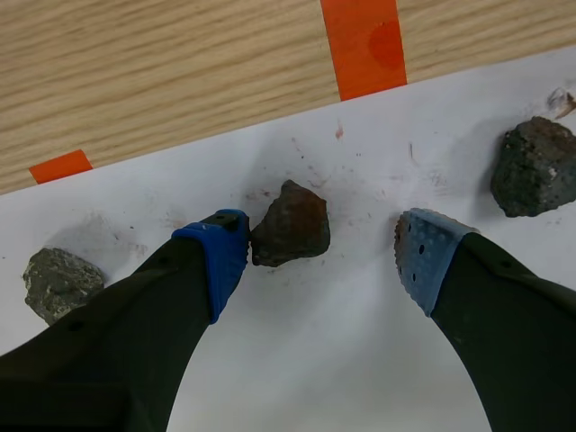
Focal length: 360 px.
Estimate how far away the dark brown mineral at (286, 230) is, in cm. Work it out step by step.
Real size ≈ 2.2 cm
Endpoints: (265, 216), (321, 253)
Size in the image = sqrt((321 - 265)^2 + (253 - 216)^2) = 67 px
Distance from the camera = focal length * real size / size in the image = 360 * 2.2 / 67 = 11.8 cm
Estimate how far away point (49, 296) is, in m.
0.112
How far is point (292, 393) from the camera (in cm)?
15.0
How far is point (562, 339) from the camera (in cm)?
6.7
